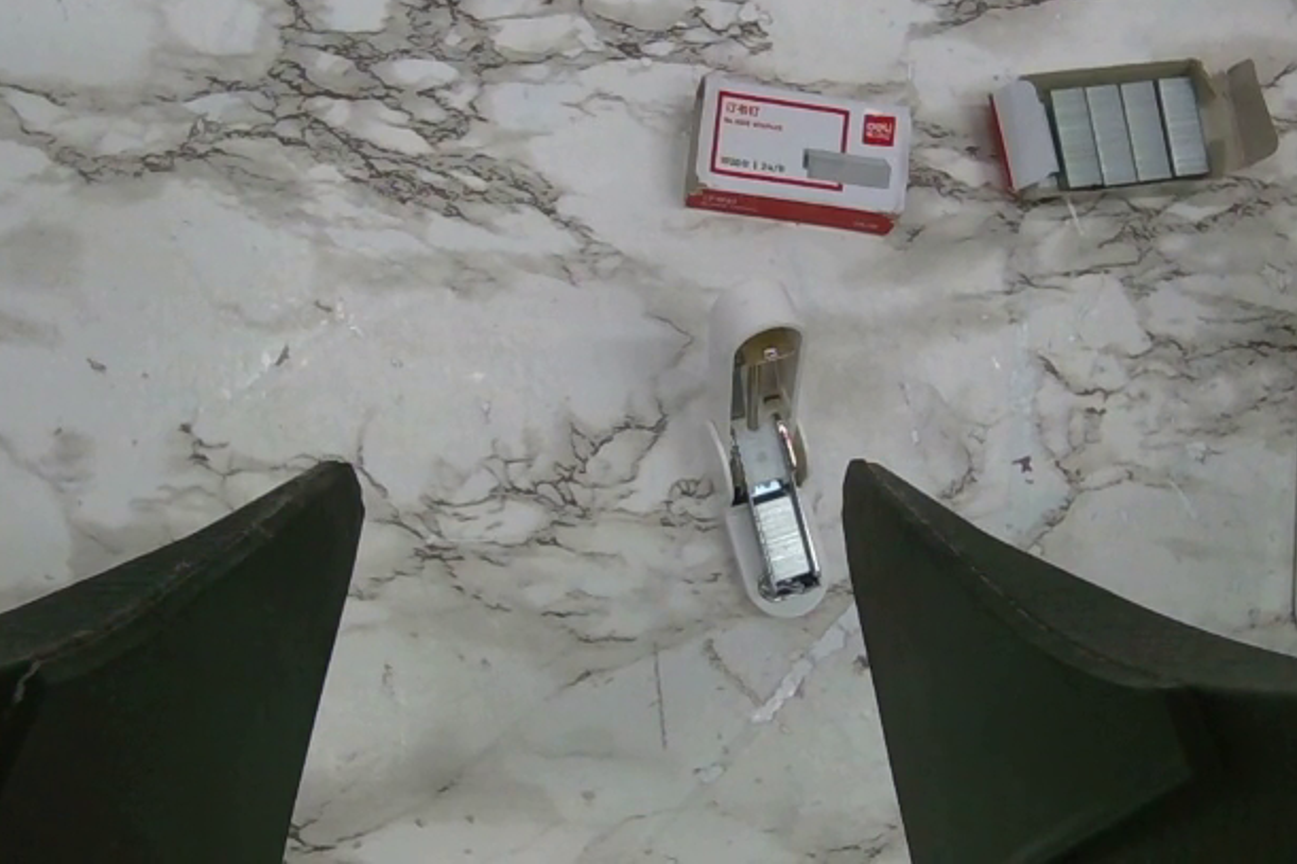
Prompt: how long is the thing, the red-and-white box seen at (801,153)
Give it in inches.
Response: It's 3 inches long.

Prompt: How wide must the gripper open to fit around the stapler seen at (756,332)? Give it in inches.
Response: Something like 1 inch.

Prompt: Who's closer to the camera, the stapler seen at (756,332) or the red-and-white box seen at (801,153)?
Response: The stapler is nearer.

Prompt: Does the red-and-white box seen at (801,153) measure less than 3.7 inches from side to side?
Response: Yes.

